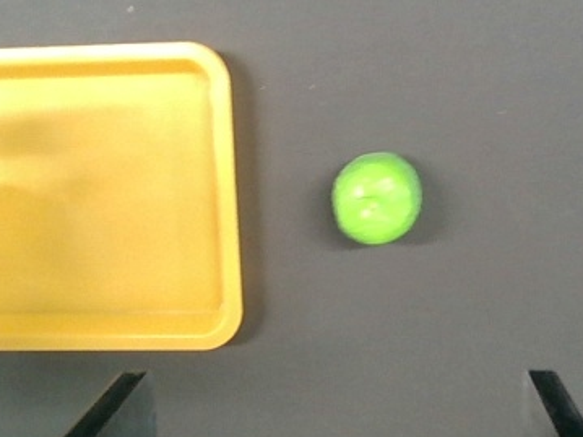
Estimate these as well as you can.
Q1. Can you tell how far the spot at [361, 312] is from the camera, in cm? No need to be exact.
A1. 57 cm

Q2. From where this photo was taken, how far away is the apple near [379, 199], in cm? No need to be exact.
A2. 48 cm

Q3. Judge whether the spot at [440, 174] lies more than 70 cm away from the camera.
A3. no

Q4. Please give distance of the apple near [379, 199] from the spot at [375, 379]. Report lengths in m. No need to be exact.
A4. 0.19 m

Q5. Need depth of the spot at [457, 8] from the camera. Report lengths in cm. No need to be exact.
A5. 51 cm

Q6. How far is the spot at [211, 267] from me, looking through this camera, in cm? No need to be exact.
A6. 58 cm

